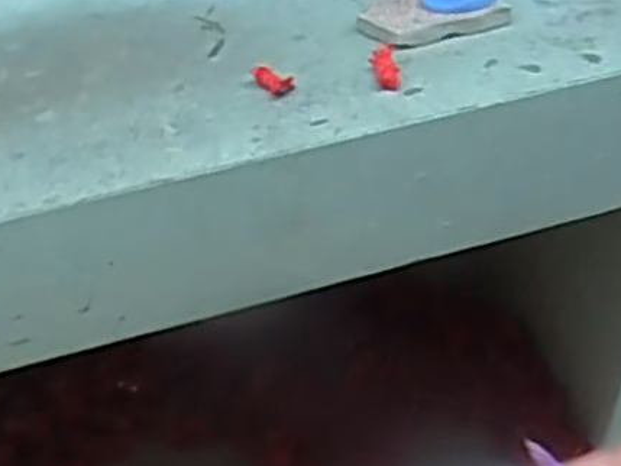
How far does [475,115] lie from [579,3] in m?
0.096

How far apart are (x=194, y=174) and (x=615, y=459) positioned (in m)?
0.196

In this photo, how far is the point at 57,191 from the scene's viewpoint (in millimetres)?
319

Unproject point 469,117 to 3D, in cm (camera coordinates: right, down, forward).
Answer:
(5.8, -4.1, 33.7)

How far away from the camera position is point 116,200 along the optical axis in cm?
31.5

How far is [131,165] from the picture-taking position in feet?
1.076

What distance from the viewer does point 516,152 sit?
349 millimetres

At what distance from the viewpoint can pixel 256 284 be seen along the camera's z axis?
1.125 feet

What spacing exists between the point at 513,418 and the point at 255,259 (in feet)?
0.908

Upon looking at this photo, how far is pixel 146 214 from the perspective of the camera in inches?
12.59

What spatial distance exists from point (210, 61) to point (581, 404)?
12.14 inches

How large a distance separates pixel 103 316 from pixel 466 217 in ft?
0.469

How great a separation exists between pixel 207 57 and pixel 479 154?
128 mm

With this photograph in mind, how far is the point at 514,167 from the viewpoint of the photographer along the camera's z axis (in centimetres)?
35.1

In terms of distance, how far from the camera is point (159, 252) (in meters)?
0.329

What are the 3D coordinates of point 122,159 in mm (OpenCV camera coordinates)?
(-67, -25, 332)

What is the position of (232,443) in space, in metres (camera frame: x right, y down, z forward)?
(-0.049, 0.133, 0.564)

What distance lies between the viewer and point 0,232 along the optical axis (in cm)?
31.2
